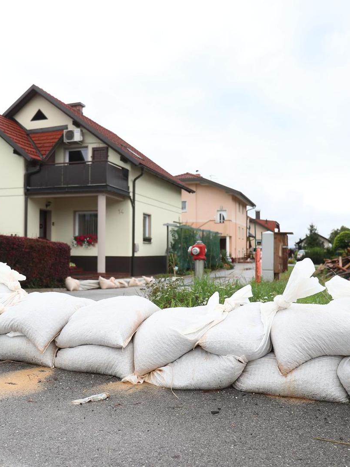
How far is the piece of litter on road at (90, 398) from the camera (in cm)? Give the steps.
Edge pixels: (71, 403), (109, 394)
Real size ≈ 24.5 cm
Size in pixels = √((109 - 71)² + (403 - 394)²) = 39 px
Focal length ≈ 470 px
Distance = focal length · real size / size in pixels = 470 · 24.5 / 39 = 295.3 cm
